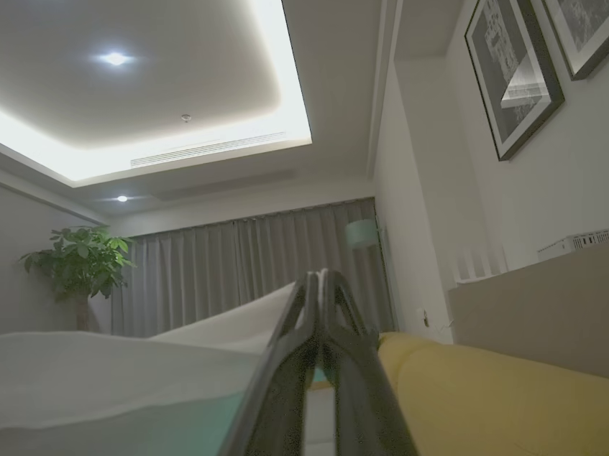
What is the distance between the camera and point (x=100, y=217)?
Close to 156.0 in.
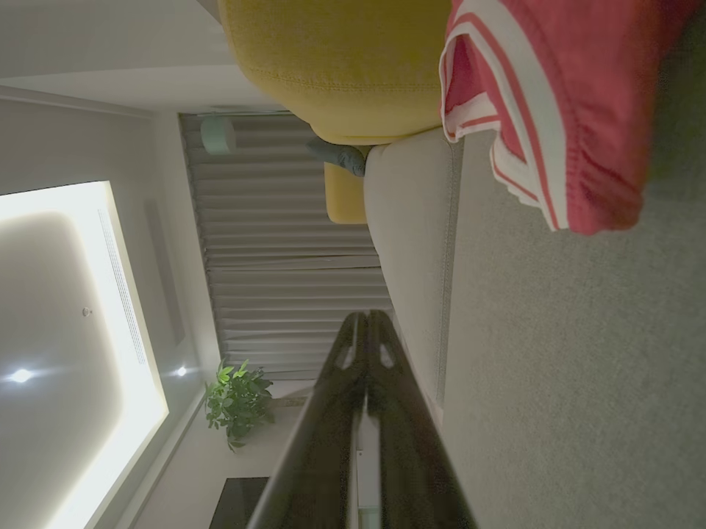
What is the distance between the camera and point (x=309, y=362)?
Close to 170.0 in.
